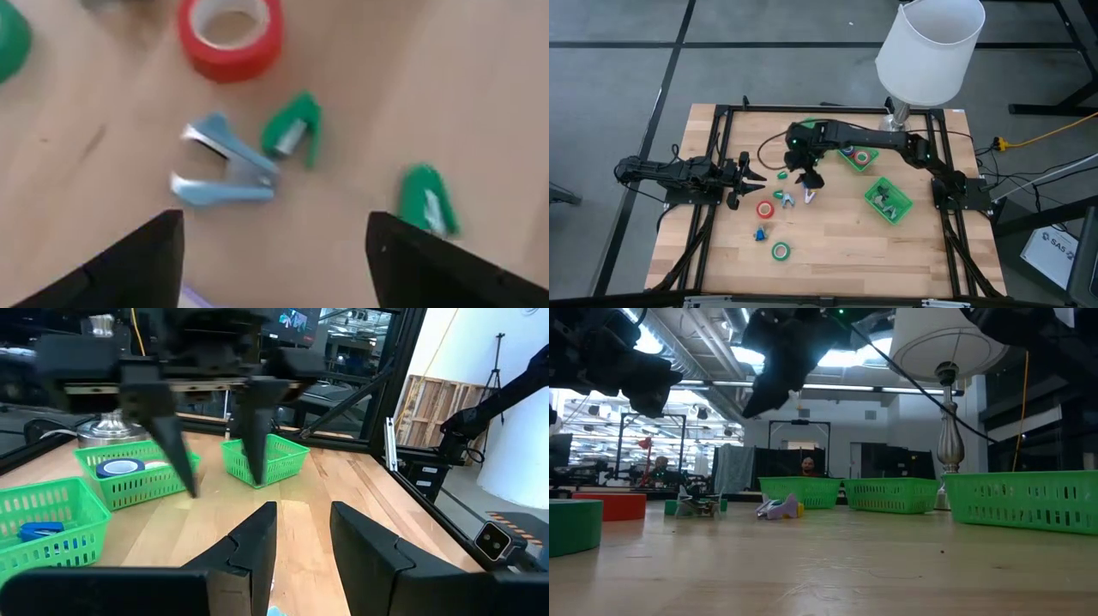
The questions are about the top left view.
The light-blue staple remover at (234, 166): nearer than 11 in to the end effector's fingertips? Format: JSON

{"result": true}

